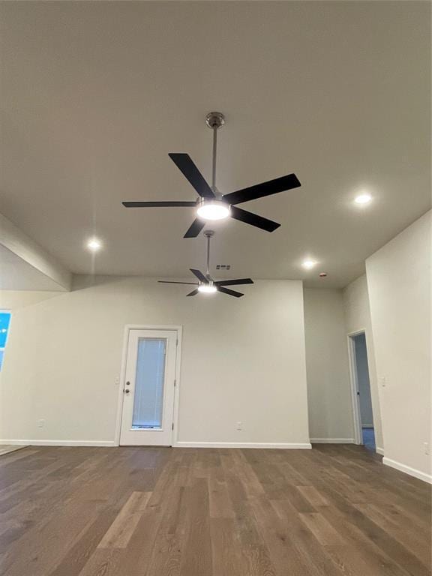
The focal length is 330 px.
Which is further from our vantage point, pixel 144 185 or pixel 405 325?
pixel 405 325

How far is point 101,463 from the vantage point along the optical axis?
4.43 meters

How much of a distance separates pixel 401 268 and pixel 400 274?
0.07 metres

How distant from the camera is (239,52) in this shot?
2039 mm

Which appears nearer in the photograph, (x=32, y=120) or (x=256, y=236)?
(x=32, y=120)

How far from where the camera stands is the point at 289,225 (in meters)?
4.21

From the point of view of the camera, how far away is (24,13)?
1.85 m

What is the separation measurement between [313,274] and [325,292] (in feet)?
3.66

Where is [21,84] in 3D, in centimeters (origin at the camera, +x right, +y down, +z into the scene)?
(-133, -140, 227)

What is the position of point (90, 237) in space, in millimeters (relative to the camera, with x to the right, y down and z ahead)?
(-1770, -713, 4672)

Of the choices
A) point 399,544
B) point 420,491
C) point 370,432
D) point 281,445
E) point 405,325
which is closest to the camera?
point 399,544

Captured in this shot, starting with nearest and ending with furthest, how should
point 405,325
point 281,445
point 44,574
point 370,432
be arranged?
point 44,574, point 405,325, point 281,445, point 370,432

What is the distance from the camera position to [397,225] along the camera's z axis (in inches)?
166

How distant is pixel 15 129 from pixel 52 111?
43cm

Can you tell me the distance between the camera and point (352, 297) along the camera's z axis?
21.7 ft

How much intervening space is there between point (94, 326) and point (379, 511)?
16.5 feet

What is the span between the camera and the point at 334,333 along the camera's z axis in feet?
22.6

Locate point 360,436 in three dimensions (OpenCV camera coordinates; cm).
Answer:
(276, 285, 634)

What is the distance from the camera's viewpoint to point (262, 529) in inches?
98.4

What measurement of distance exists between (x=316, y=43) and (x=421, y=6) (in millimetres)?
545

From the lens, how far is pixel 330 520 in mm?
2678

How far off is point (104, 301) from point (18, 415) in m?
2.39

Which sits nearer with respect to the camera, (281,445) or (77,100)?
(77,100)
